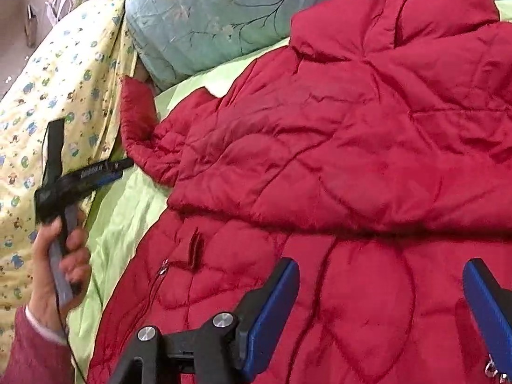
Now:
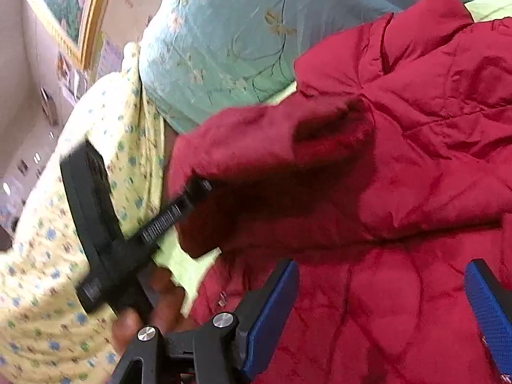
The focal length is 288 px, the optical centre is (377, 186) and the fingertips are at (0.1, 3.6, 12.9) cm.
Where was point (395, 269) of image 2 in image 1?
[382, 267]
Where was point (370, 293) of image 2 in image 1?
[348, 290]
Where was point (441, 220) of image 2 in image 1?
[452, 223]
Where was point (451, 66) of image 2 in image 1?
[483, 56]
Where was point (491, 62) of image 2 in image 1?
out of view
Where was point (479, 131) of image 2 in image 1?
[501, 132]
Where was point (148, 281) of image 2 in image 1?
[72, 228]
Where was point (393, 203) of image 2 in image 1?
[392, 192]
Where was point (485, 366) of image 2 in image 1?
out of view
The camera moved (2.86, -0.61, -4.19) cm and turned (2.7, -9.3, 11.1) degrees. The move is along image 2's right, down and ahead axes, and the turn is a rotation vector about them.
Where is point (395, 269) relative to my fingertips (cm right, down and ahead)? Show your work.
Match in image 1: (382, 267)
Lens distortion: small
Without the rotation = (382, 267) rotated by (-2.7, 9.3, -11.1) degrees = (447, 276)
Parallax in x = 447 - 395 = 52 px
Pixels from centre = 447 - 377 = 70 px
Depth = (focal length × move right - pixels from centre × move ahead) / parallax = (288 × 2.86 - 70 × (-4.19)) / 52 = (823.68 - (-293.3)) / 52 = 1116.98 / 52 = 21.5 cm
Right of the camera ≈ 1.3 cm
Down from the camera ≈ 6.4 cm
Offset = (right, down, depth) - fingertips = (1.3, 6.4, 21.5) - (0.1, 3.6, 12.9) = (1.2, 2.8, 8.6) cm
Between the fingers? no
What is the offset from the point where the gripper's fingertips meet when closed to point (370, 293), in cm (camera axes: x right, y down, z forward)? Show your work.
Match in image 1: (348, 290)
Lens distortion: small
Without the rotation = (348, 290) rotated by (-2.7, 9.3, -11.1) degrees = (417, 305)
Parallax in x = 417 - 370 = 47 px
Pixels from centre = 417 - 377 = 40 px
Depth = (focal length × move right - pixels from centre × move ahead) / parallax = (288 × 2.86 - 40 × (-4.19)) / 47 = (823.68 - (-167.6)) / 47 = 991.28 / 47 = 21.1 cm
Right of the camera ≈ -0.5 cm
Down from the camera ≈ 8.3 cm
Offset = (right, down, depth) - fingertips = (-0.5, 8.3, 21.1) - (0.1, 3.6, 12.9) = (-0.6, 4.7, 8.2) cm
Between the fingers? no
